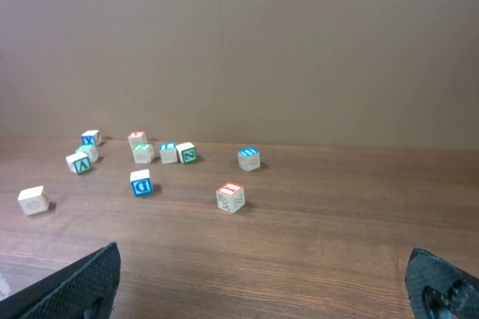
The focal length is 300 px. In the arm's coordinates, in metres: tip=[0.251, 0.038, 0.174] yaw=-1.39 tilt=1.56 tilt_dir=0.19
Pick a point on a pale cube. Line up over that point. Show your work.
Pale cube: pixel (230, 192)
Spot straight below the gripper: below the picture
Offset right in the picture: about -0.057 m
Offset up in the picture: about 0.284 m
Picture right, in the arm's axes = (cos(yaw), sin(yaw)) = (cos(-1.39), sin(-1.39)) = (0.180, -0.984)
Picture up, in the arm's axes = (-sin(yaw), cos(yaw)) = (0.984, 0.180)
Move = offset right * picture right + offset up * picture up = -0.057 * (0.180, -0.984) + 0.284 * (0.984, 0.180) = (0.269, 0.107) m
Target = tip + move = (0.251, 0.038) + (0.269, 0.107) = (0.520, 0.145) m
Length of the move = sqrt(0.269^2 + 0.107^2) = 0.289 m
Lined up before moving (within 0.02 m)? 0.289 >= 0.02, so no
